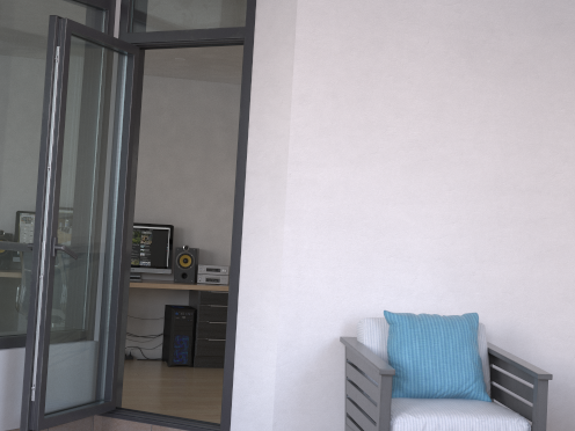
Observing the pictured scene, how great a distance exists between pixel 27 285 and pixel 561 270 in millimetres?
2851

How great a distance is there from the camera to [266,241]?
525 cm

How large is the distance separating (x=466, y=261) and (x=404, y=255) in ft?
1.17

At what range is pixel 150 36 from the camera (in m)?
5.69

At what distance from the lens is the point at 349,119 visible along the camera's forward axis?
5.29 m

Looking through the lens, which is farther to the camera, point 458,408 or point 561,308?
point 561,308

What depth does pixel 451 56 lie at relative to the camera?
5.43 m

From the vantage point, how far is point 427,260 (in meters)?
5.39

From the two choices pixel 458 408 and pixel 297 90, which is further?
pixel 297 90

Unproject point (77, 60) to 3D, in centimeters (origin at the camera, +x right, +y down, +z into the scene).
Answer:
(-106, -78, 522)

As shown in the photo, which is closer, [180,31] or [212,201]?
[180,31]

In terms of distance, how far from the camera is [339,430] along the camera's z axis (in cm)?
527

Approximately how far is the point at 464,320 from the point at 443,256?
50 cm

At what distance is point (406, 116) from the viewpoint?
537 centimetres

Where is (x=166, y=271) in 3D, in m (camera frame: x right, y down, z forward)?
(-1.13, 0.52, 9.71)

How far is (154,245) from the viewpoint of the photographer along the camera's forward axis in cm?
971

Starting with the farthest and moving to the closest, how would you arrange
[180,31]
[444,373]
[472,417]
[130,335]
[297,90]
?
[130,335] → [180,31] → [297,90] → [444,373] → [472,417]

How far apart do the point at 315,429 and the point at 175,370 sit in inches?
162

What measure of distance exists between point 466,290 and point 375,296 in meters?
0.52

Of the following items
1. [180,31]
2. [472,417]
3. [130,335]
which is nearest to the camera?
[472,417]

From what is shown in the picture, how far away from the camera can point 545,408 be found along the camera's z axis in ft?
15.0

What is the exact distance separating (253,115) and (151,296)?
4855 mm

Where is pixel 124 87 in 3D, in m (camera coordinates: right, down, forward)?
(-0.90, -0.71, 5.68)
